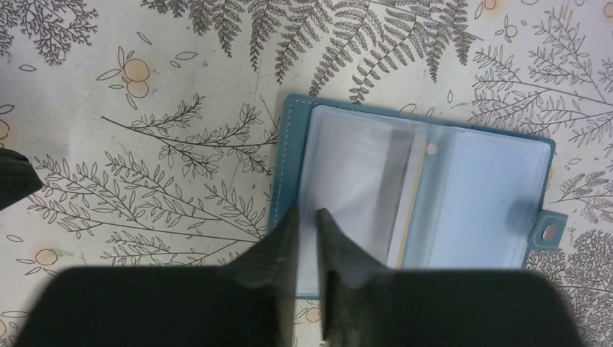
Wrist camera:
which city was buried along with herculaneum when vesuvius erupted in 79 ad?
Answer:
pompeii was buried in that eruption too.
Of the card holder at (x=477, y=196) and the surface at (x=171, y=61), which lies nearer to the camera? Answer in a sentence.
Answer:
The surface at (x=171, y=61) is nearer.
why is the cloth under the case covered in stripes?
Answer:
it isn't striped, it's printed with ferns, leafy sprigs and little round fruits.
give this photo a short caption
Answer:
gripper above a blue case on a botanical print
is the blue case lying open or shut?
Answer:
lying open
